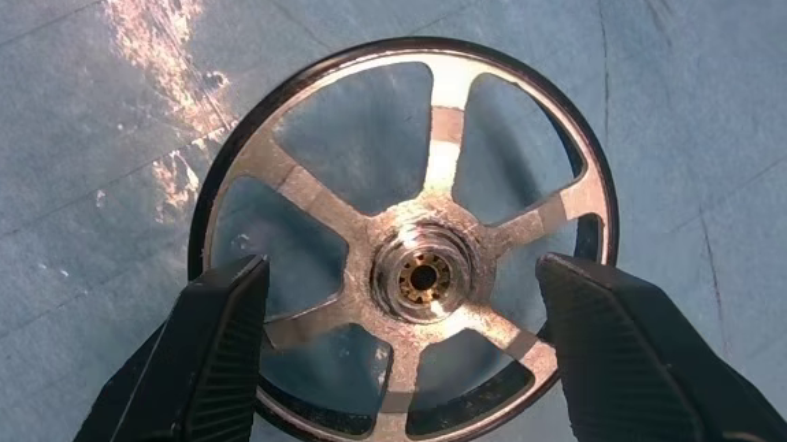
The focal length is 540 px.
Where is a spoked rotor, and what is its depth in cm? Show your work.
Position in the image: (420, 268)
Opposite edges: (319, 63), (503, 421)
Size in the image = √((503 − 319)² + (421 − 63)²) = 403 px
Actual size ≈ 8.4 cm
Distance = focal length × actual size / size in the image = 540 × 8.4 / 403 = 11.3 cm
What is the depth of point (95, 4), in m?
0.116
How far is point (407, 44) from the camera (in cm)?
9.5
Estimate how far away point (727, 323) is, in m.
0.145
